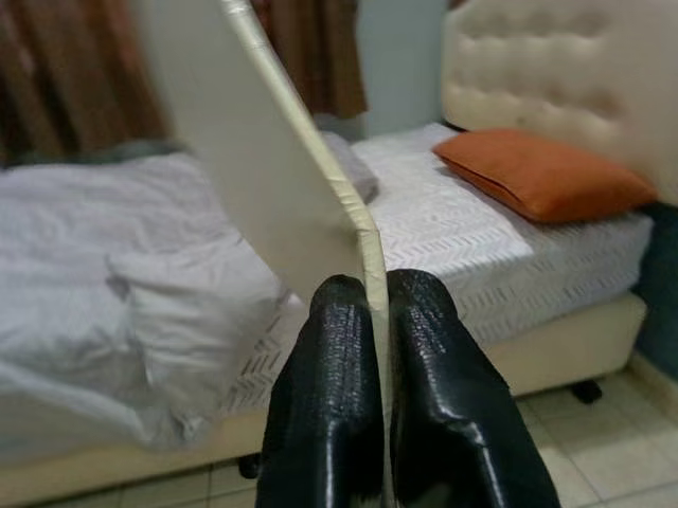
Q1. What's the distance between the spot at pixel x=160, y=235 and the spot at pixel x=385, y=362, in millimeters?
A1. Just about 962 millimeters.

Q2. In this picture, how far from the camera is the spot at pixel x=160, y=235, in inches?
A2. Approximately 37.2 inches.

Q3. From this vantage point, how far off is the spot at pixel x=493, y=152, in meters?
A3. Roughly 0.938 meters.

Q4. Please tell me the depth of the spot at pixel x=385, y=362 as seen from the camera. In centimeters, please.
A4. Around 7.7 centimeters.

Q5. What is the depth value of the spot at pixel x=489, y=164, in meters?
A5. Its depth is about 0.917 meters.

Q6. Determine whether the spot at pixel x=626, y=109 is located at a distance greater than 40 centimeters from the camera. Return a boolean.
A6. true

